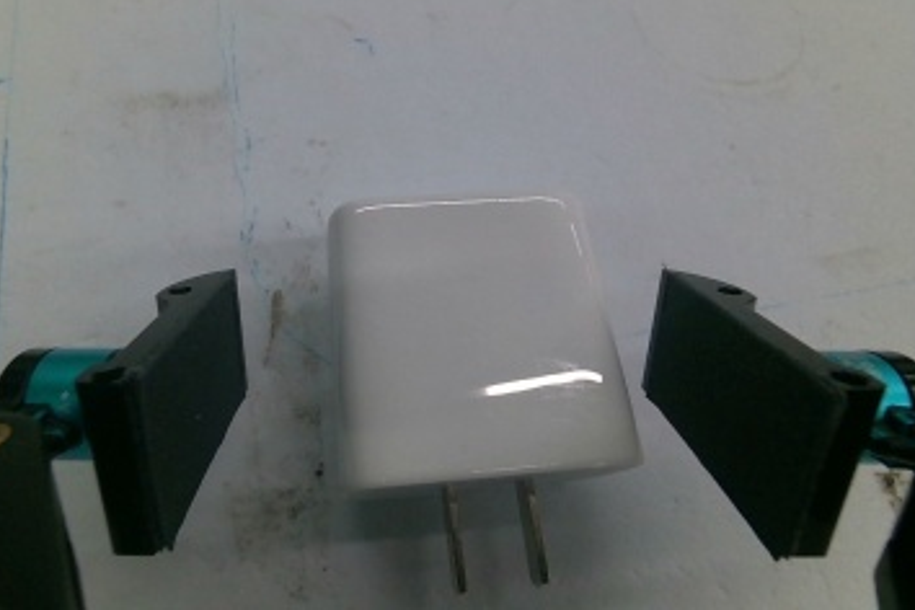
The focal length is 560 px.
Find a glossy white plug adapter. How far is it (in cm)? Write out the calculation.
Location: (484, 391)
Endpoints: (339, 364), (612, 351)
Size in the image = sqrt((612 - 339)^2 + (364 - 351)^2) = 273 px
True size: about 4.4 cm
Distance from the camera = focal length * true size / size in the image = 560 * 4.4 / 273 = 9.0 cm
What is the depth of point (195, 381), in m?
0.079
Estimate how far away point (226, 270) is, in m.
0.123
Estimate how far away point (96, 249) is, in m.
0.124
